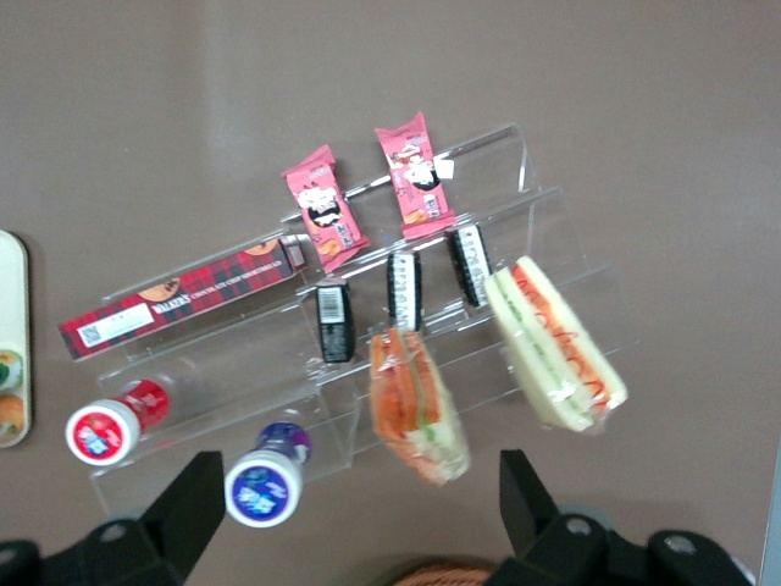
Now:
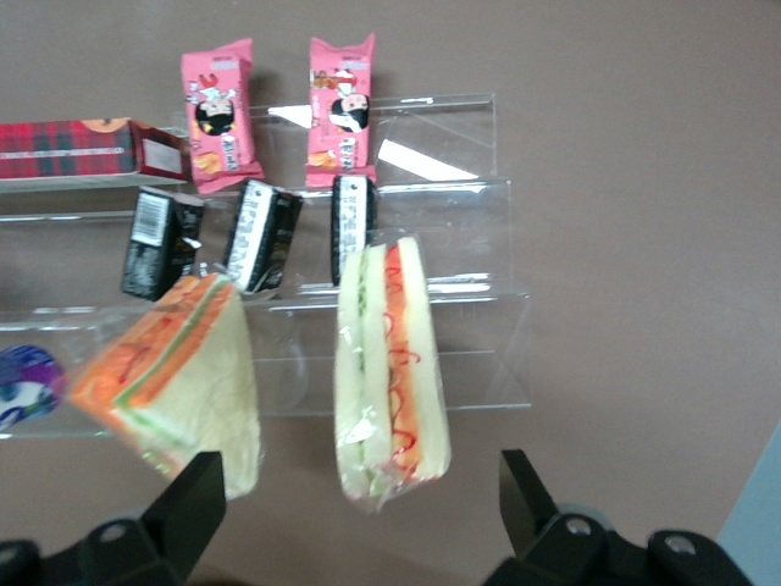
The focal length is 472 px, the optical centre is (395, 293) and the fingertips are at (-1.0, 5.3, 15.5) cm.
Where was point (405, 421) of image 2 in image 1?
[589, 375]
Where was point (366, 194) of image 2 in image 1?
[479, 236]
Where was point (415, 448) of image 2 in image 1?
[606, 389]
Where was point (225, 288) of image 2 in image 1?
[411, 334]
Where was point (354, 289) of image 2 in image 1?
[504, 304]
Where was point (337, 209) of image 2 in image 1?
[461, 253]
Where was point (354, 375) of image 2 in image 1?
[539, 359]
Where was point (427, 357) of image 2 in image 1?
[580, 331]
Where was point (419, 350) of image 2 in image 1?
[572, 329]
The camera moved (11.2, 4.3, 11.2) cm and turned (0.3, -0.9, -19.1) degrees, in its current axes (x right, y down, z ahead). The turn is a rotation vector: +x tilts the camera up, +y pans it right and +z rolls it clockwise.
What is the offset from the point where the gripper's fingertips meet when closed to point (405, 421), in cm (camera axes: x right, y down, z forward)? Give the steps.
Same point in image 1: (589, 375)
Lens distortion: small
Corrected for the turn = (589, 375) rotated by (-0.3, 0.9, 19.1) degrees = (560, 439)
Disparity in x = 560 - 405 = 155 px
Pixels from centre = 560 - 395 = 165 px
Depth = (focal length * move right - pixels from centre * move ahead) / disparity = (472 * 11.2 - 165 * 11.2) / 155 = (5286.4 - 1848) / 155 = 3438.4 / 155 = 22.2 cm
Right of the camera = (x - centre x) * depth / focal length = (405 - 395) * 22.2 / 472 = 0.5 cm
Down from the camera = (y - centre y) * depth / focal length = (421 - 293) * 22.2 / 472 = 6.0 cm
From the fingertips = (right, down, depth) - fingertips = (0.5, 6.0, 22.2) - (-1.0, 5.3, 15.5) = (1.5, 0.7, 6.7) cm
Would the fingertips close on that exact spot? no
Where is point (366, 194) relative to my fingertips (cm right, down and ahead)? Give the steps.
Same point in image 1: (479, 236)
Lens distortion: small
Corrected for the turn = (479, 236) rotated by (-0.3, 0.9, 19.1) degrees = (500, 270)
Disparity in x = 500 - 366 = 134 px
Pixels from centre = 500 - 395 = 105 px
Depth = (focal length * move right - pixels from centre * move ahead) / disparity = (472 * 11.2 - 105 * 11.2) / 134 = (5286.4 - 1176) / 134 = 4110.4 / 134 = 30.7 cm
Right of the camera = (x - centre x) * depth / focal length = (366 - 395) * 30.7 / 472 = -1.9 cm
Down from the camera = (y - centre y) * depth / focal length = (194 - 293) * 30.7 / 472 = -6.4 cm
From the fingertips = (right, down, depth) - fingertips = (-1.9, -6.4, 30.7) - (-1.0, 5.3, 15.5) = (-0.9, -11.7, 15.2) cm
Would the fingertips close on that exact spot? no
